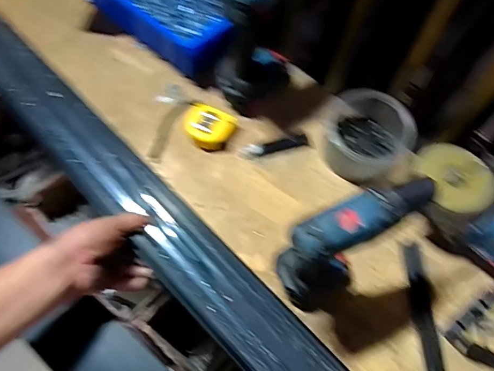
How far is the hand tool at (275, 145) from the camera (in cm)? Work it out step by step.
Edges: (242, 153), (307, 137)
True size parallel to the image plane ≈ 10.3 cm
Size in pixels = sqrt((307 - 242)^2 + (153 - 137)^2) = 67 px
Focal length ≈ 410 px
Depth = focal length * true size / size in pixels = 410 * 10.3 / 67 = 63.0 cm
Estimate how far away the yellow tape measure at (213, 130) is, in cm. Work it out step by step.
Edges: (184, 115), (230, 138)
True size parallel to the image plane ≈ 7.9 cm
Size in pixels = sqrt((230 - 184)^2 + (138 - 115)^2) = 51 px
Depth = focal length * true size / size in pixels = 410 * 7.9 / 51 = 63.5 cm
